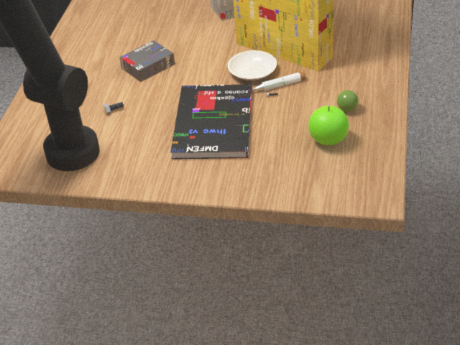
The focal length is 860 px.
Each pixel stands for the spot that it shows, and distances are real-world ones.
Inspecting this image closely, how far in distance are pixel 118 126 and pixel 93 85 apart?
0.491 ft

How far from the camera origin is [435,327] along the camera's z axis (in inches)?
82.08

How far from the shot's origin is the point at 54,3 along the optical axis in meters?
3.024

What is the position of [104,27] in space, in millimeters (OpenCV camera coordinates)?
(-272, -315, 1865)

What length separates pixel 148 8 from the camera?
1.911 m

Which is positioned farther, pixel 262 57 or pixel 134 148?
pixel 262 57

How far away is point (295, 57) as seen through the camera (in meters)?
1.704

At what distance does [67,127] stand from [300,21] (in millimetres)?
492

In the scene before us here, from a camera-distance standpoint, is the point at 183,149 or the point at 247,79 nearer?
the point at 183,149

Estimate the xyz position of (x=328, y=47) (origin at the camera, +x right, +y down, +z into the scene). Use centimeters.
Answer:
(19.4, -24.7, 168.8)

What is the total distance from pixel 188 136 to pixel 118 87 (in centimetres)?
23.5

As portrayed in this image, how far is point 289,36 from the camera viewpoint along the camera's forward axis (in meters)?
1.679

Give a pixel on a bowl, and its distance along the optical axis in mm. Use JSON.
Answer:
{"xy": [251, 65], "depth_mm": 1714}

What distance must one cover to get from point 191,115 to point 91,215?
3.150ft

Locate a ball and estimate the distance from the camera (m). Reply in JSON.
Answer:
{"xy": [347, 100], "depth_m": 1.560}

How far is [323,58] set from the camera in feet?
5.527

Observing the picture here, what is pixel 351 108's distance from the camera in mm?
1566

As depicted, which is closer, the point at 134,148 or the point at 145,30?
the point at 134,148

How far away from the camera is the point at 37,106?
1.666 metres
